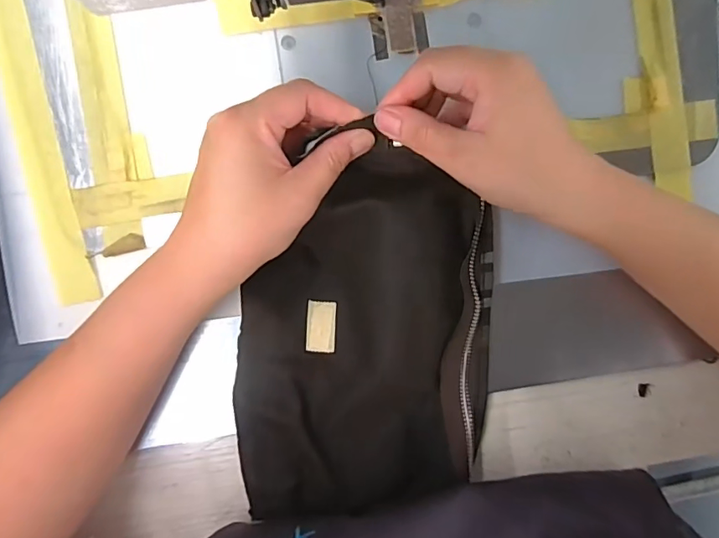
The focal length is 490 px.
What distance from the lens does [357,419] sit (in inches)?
11.98

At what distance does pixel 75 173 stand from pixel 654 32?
14.47 inches

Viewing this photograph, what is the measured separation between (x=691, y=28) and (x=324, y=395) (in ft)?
1.071

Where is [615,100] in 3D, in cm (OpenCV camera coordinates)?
(16.3, -10.8, 29.8)

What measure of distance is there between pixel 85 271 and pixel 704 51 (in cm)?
40.8

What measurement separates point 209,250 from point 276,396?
0.351 feet

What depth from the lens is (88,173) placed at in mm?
299

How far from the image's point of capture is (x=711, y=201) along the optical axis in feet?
0.982

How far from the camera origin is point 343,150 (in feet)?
0.851

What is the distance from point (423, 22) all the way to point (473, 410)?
0.243m

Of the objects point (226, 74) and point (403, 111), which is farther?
point (226, 74)

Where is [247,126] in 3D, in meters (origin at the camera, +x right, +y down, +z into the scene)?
(-0.052, -0.067, 0.231)

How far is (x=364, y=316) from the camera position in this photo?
291 mm

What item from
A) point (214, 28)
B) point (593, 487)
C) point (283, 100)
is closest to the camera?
point (283, 100)

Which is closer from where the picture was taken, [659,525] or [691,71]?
[659,525]

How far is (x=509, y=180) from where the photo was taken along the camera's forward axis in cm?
23.5

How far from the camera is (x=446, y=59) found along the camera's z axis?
0.231m

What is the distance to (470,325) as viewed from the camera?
291 mm

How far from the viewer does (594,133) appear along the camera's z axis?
0.298 metres

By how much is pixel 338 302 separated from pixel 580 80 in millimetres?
207

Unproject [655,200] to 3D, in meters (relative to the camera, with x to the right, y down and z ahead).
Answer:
(0.148, -0.034, 0.235)

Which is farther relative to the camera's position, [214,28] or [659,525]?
[214,28]

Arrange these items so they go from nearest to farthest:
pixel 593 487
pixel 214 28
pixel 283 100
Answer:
pixel 283 100 < pixel 593 487 < pixel 214 28
